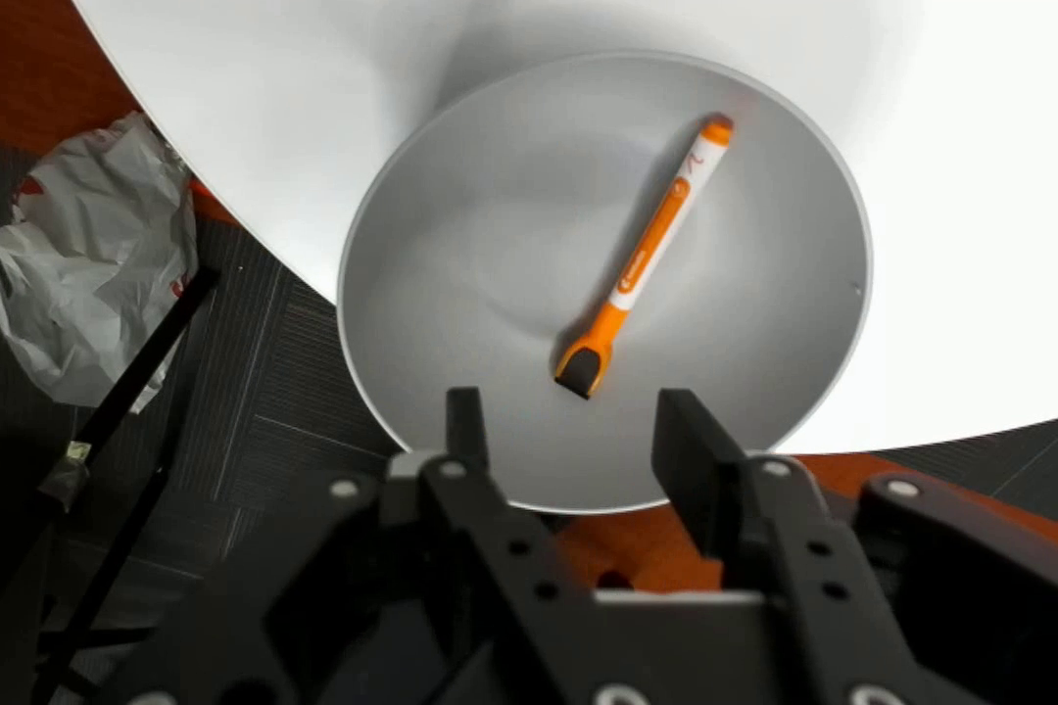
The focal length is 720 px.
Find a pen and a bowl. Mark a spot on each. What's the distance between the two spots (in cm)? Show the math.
Pen: pixel (649, 252), depth ≈ 27.8 cm
Bowl: pixel (451, 244), depth ≈ 28.7 cm
Offset in the image plane ≈ 7.7 cm
Depth offset = 28.7 − 27.8 = 0.9 cm
Distance = √(offset in the image plane² + depth offset²) = √(7.7² + 0.9²) = 7.8 cm
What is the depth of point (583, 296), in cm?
30.4
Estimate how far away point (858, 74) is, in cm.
25.5
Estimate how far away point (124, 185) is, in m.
0.960
